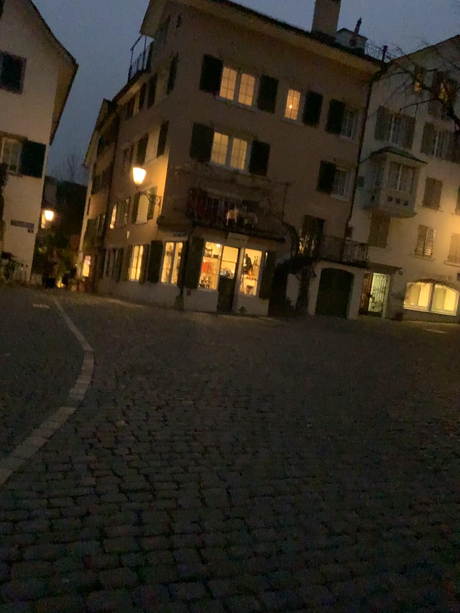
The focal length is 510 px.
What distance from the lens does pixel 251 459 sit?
12.1ft

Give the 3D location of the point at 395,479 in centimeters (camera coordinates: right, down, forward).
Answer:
(119, 128, 366)

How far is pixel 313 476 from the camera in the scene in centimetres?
352

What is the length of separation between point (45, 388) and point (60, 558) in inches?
108

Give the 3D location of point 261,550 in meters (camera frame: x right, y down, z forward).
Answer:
(0.15, 1.21, 2.46)

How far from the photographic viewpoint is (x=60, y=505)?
2.66 m

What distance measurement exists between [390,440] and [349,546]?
2.15 m

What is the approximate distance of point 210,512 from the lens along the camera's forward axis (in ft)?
9.14

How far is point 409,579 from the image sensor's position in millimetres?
2357

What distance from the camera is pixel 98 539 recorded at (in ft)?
7.80

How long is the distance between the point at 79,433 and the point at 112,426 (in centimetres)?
32

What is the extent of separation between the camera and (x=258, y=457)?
3.76m

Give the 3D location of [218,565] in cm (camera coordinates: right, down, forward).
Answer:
(-5, 119, 229)

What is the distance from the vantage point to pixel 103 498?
2.79 m

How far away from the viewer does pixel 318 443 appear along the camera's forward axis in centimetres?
428
